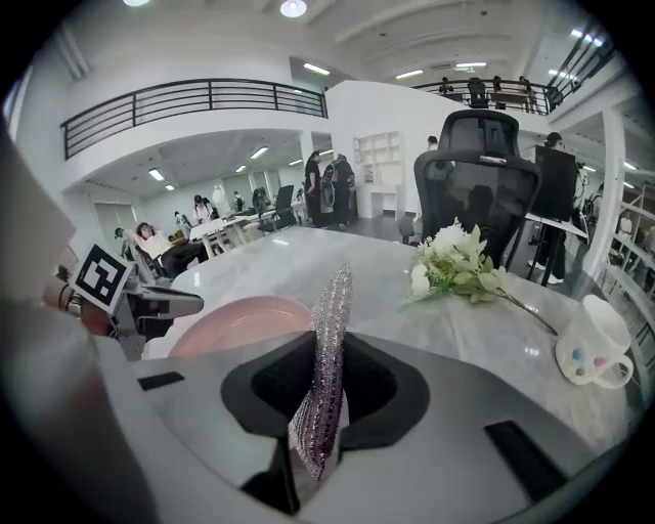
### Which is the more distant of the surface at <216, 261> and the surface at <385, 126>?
the surface at <385, 126>

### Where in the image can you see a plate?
<241, 321>

